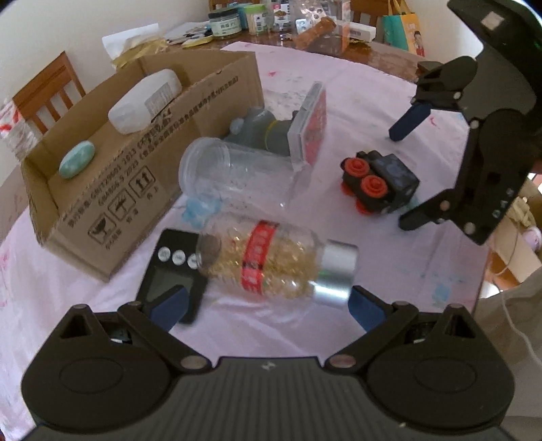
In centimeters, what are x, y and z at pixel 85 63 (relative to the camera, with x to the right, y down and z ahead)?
(-87.2, -78.7, 76.4)

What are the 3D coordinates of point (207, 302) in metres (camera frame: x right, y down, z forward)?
(-0.042, 0.051, 0.167)

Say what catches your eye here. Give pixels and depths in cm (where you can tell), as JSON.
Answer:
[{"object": "clear jar", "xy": [236, 176]}, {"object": "black timer", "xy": [169, 271], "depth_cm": 17.4}, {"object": "teal oval case", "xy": [77, 164], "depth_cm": 23.9}, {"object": "capsule bottle", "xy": [271, 261], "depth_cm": 13.4}, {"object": "white container", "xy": [146, 100], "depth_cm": 23.2}]

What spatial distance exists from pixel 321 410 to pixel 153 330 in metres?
0.06

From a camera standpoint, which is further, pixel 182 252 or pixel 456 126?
pixel 456 126

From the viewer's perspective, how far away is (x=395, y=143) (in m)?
0.22

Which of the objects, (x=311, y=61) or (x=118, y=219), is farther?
(x=311, y=61)

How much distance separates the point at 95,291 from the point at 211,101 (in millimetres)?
194

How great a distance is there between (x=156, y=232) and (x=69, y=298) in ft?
0.37

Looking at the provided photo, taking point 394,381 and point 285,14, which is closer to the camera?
point 394,381

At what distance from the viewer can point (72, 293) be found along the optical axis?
0.18 m

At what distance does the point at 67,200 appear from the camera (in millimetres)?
227

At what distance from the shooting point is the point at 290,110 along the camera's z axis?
26.6 centimetres

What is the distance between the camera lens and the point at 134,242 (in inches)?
7.55

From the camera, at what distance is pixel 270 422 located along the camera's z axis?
0.04 metres

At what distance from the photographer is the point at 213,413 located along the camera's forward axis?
41 millimetres

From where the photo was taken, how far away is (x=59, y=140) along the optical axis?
0.26 meters

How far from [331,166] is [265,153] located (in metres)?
0.07
